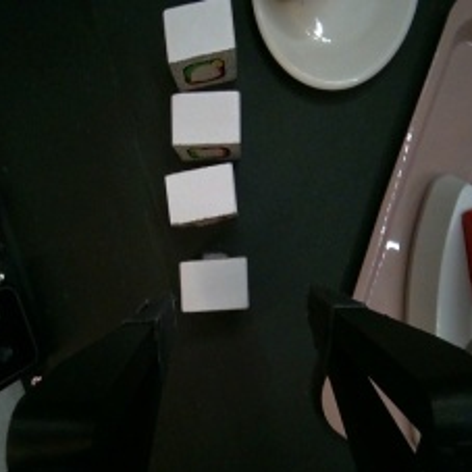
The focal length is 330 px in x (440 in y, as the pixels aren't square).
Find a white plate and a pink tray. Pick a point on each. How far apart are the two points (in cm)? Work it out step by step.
White plate: pixel (333, 44), depth ≈ 20.8 cm
Pink tray: pixel (450, 132), depth ≈ 20.9 cm
Difference across the image ≈ 8.6 cm
Depth difference = 20.9 - 20.8 = 0.1 cm
Distance = sqrt(difference across the image^2 + depth difference^2) = sqrt(8.6^2 + 0.1^2) = 8.6 cm
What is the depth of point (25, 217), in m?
0.222
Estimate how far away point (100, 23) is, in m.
0.221
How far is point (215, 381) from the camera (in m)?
0.217
